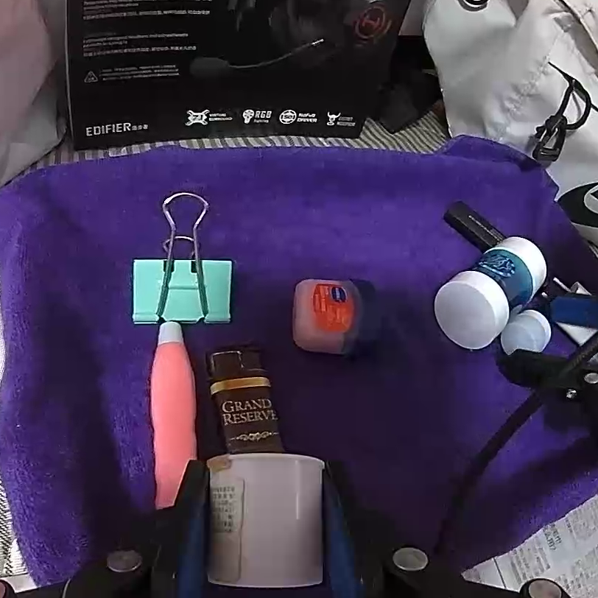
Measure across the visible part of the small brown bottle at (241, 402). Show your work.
Actual span: about 2.0 cm
Edges: (217, 408), (270, 396)
Span in the image = sqrt((270 - 217)^2 + (408 - 396)^2) = 54 px
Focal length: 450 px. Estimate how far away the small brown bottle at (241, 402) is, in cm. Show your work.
Depth = focal length * actual span / span in the image = 450 * 2.0 / 54 = 16.7 cm
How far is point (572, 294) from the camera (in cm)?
20.8
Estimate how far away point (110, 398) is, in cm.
16.7
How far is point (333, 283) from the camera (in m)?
0.19
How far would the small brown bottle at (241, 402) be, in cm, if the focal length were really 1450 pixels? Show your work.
Depth = focal length * actual span / span in the image = 1450 * 2.0 / 54 = 53.7 cm
